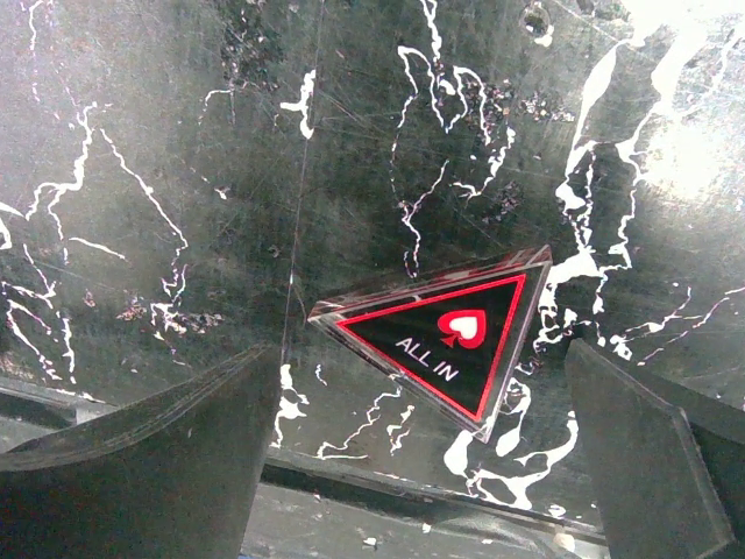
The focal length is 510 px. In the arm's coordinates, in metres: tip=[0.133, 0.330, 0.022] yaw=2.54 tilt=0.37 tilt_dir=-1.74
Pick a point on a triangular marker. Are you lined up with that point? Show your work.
Triangular marker: at (435, 328)
Going straight down, the gripper lands at: (425, 347)
Error right in the image ≈ 0.004 m
Error up in the image ≈ 0.007 m
Image right, in the arm's axes = (cos(yaw), sin(yaw)) = (cos(2.54), sin(2.54)) = (-0.824, 0.566)
Image up, in the arm's axes = (-sin(yaw), cos(yaw)) = (-0.566, -0.824)
Move = error right * image right + error up * image up = 0.004 * (-0.824, 0.566) + 0.007 * (-0.566, -0.824) = (-0.007, -0.004) m
New position = tip + move = (0.133, 0.330) + (-0.007, -0.004) = (0.126, 0.326) m
Length of the move = sqrt((-0.007)^2 + (-0.004)^2) = 0.008 m
Lined up (within 0.02 m)? 0.008 < 0.02, so yes
